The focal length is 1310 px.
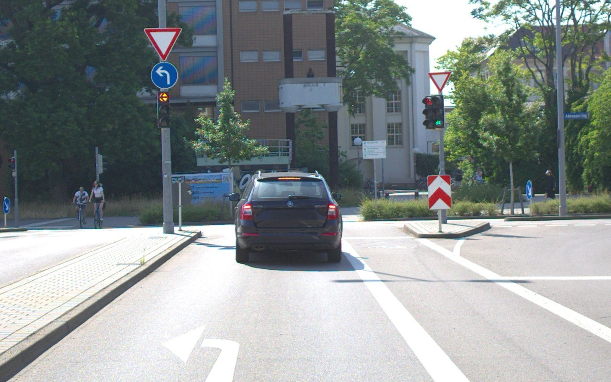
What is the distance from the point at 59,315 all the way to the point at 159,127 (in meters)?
57.9

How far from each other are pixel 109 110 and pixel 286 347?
190 feet

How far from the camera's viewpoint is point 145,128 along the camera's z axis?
69.3 meters

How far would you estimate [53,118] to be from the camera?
66.5m

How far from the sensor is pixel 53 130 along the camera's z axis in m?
66.4

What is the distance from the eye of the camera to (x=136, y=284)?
16195 millimetres

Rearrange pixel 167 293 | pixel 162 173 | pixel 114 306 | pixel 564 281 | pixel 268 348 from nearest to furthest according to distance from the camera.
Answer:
pixel 268 348 → pixel 114 306 → pixel 167 293 → pixel 564 281 → pixel 162 173

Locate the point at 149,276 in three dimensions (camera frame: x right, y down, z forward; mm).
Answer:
(-2103, 1151, 17732)

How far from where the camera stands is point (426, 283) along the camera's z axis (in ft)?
56.9

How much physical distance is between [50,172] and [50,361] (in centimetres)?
5807

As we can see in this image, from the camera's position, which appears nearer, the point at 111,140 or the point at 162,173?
the point at 111,140

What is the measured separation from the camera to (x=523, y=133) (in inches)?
2127

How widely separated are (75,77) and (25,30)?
32.0 ft

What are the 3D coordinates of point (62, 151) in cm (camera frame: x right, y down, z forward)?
(-1238, -198, 6686)

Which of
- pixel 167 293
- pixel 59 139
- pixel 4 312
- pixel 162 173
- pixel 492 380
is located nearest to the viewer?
pixel 492 380

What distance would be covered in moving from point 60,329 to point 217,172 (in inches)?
2180

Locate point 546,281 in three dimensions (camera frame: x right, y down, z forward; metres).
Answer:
(3.28, 1.22, 17.83)

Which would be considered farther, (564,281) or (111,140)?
(111,140)

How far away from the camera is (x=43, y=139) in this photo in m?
67.0

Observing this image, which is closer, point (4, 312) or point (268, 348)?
point (268, 348)

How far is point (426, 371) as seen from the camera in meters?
9.89

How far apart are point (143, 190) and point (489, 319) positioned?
62906mm

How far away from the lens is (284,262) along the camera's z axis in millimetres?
20892
